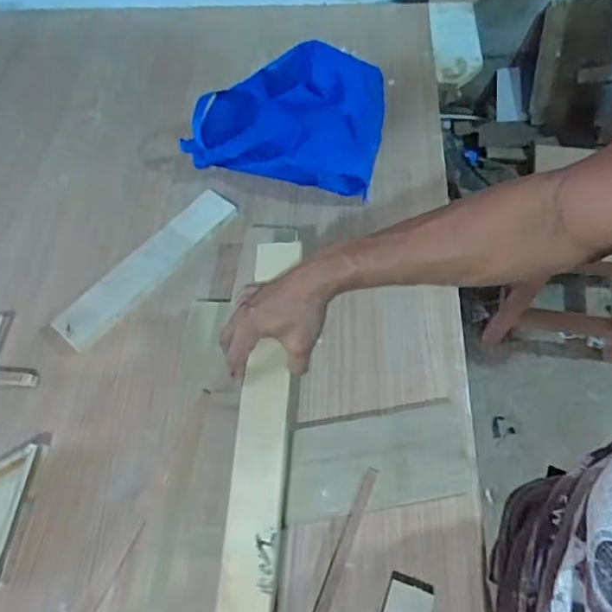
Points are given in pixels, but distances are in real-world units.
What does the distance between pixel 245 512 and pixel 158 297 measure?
1.076 ft

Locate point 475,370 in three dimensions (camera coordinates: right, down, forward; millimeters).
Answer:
(446, 166, 1492)

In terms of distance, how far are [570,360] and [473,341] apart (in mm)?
259

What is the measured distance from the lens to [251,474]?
59.7 cm

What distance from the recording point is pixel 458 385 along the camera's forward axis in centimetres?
69.7

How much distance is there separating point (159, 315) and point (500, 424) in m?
0.988

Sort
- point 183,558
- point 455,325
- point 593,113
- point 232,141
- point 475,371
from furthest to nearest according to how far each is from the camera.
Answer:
point 593,113 → point 475,371 → point 232,141 → point 455,325 → point 183,558

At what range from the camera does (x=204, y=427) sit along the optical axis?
65.5 cm

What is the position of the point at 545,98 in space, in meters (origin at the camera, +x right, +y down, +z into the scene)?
(0.773, -0.670, 1.761)

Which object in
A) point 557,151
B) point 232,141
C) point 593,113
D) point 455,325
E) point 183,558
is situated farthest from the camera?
point 593,113

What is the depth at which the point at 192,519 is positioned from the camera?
604mm

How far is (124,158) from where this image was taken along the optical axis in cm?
90.3

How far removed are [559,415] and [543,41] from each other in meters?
1.097

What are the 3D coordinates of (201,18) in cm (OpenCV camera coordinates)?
(-21.1, -58.4, 112.7)

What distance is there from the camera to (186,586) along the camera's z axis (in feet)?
1.882

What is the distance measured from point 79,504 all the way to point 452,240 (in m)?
0.517

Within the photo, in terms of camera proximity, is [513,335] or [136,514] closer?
[136,514]

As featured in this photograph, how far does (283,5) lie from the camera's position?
109.2cm

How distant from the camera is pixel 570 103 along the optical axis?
1701 millimetres

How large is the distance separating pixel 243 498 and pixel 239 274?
1.073ft

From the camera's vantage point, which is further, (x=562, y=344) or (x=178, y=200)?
(x=562, y=344)

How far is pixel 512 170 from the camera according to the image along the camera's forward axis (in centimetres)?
179.9

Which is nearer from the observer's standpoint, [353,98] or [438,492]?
[438,492]
